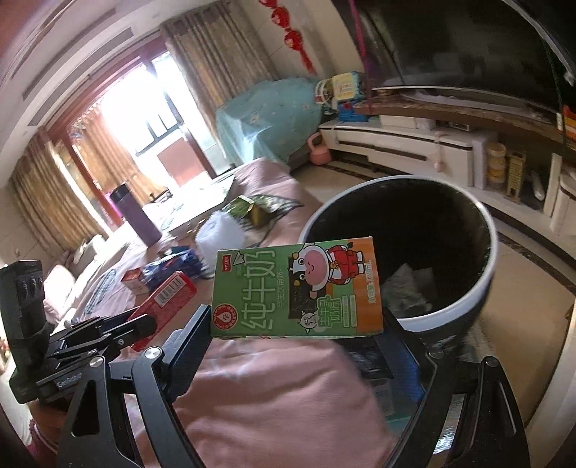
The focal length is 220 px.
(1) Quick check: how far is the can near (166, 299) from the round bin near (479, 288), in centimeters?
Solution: 25.3 centimeters.
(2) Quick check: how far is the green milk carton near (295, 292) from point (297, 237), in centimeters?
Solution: 18.6 centimeters.
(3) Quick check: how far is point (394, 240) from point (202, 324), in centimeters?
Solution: 27.3 centimeters.
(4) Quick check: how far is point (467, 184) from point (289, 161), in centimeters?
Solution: 127.2 centimeters.
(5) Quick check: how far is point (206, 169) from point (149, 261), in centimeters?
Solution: 227.2 centimeters.
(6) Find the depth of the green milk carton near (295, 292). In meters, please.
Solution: 0.098 meters.
